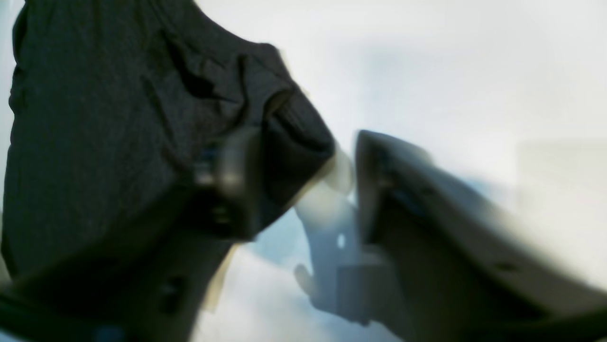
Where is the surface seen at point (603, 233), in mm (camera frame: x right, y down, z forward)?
(85, 18, 72)

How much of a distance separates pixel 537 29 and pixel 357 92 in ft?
0.182

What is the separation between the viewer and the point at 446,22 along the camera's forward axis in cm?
8.5

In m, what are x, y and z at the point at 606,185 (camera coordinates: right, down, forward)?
(0.084, 0.004, 0.071)

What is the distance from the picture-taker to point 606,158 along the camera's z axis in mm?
70

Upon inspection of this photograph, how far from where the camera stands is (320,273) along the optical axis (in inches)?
4.87

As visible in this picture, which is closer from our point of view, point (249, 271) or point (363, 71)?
point (363, 71)

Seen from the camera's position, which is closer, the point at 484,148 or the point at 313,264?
the point at 484,148

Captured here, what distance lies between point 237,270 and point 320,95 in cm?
10.9

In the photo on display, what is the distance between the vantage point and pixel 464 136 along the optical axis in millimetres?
86

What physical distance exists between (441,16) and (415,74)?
0.019 m

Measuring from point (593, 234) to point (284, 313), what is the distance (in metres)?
0.127

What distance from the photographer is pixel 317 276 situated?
0.125 metres

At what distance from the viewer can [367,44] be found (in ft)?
0.319

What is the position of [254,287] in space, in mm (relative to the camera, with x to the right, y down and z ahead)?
(-28, 65, 147)

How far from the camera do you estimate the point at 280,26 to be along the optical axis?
0.116 m

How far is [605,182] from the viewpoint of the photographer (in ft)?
0.232

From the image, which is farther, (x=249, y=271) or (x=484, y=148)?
(x=249, y=271)

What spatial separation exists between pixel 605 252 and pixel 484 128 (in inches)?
1.88

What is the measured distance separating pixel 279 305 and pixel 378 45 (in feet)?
0.433

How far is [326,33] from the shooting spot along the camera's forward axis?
0.105 m
